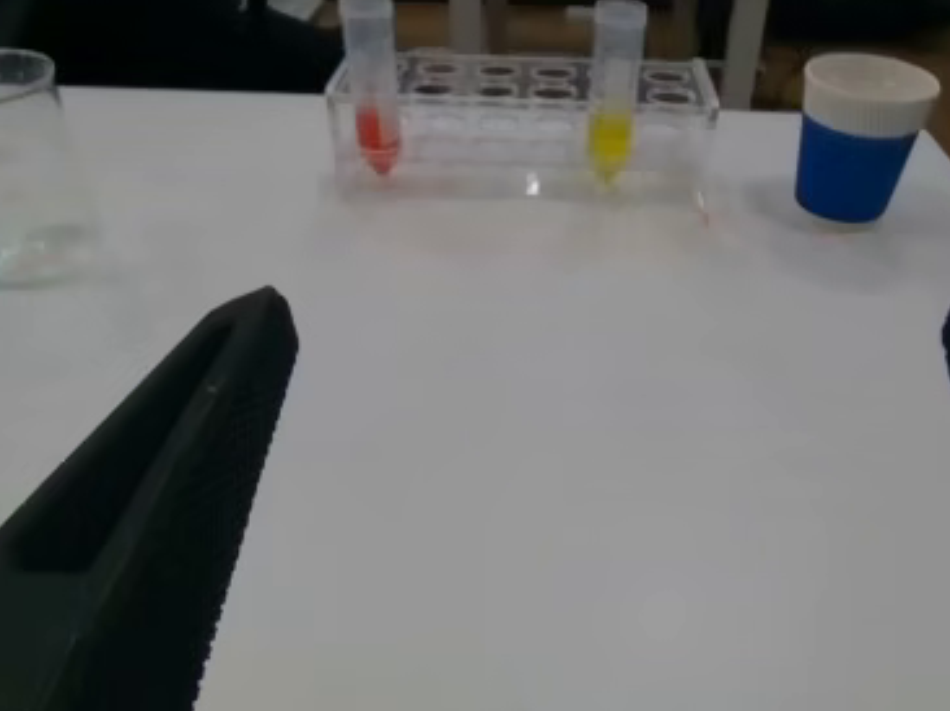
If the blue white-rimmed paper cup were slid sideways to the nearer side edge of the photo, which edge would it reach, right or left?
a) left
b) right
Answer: b)
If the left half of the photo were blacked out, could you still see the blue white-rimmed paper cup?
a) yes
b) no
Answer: a)
